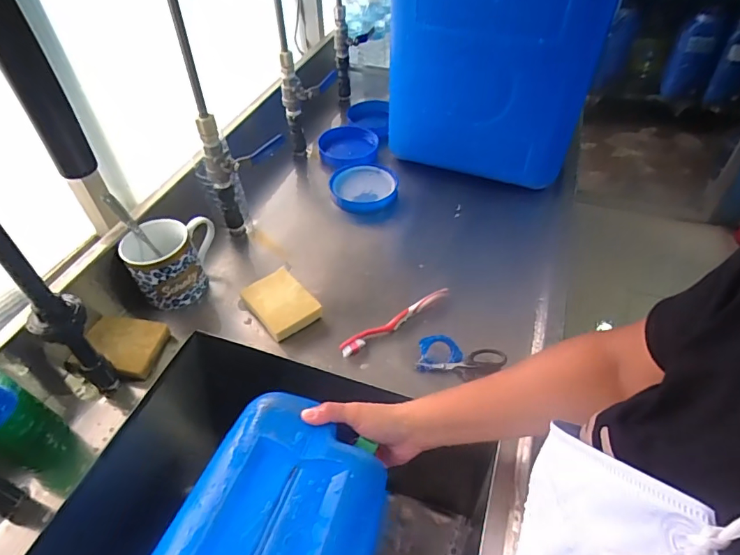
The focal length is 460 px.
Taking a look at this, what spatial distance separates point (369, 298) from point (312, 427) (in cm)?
25.0

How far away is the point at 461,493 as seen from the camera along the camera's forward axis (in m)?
0.813

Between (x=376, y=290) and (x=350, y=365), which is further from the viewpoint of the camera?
(x=376, y=290)

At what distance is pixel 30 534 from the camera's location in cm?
51.2

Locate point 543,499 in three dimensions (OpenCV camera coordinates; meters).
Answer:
(0.120, 0.153, 0.320)

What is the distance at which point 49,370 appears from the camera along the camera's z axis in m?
0.583

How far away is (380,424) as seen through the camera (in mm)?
483

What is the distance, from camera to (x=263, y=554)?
1.259 ft

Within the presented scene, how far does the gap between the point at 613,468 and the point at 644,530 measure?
0.031 metres

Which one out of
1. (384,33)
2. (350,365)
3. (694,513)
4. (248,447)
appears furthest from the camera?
(384,33)

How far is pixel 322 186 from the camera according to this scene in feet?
3.099

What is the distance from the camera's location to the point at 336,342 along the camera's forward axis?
63.3 centimetres

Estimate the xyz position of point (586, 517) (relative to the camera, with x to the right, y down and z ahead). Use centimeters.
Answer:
(12.5, 13.8, 26.7)

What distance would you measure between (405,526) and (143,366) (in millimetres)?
517

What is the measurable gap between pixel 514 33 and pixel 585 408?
530 millimetres

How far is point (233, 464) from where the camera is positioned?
44.1 cm

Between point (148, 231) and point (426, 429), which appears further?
point (148, 231)

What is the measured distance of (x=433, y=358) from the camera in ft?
2.021

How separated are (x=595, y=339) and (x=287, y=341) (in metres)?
0.379

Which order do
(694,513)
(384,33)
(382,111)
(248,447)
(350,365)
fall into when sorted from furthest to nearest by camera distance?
(384,33)
(382,111)
(350,365)
(248,447)
(694,513)

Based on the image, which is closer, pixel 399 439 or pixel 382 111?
pixel 399 439

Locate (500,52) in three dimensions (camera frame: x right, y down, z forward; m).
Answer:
(0.197, -0.338, 0.697)

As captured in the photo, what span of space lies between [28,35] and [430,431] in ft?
1.442
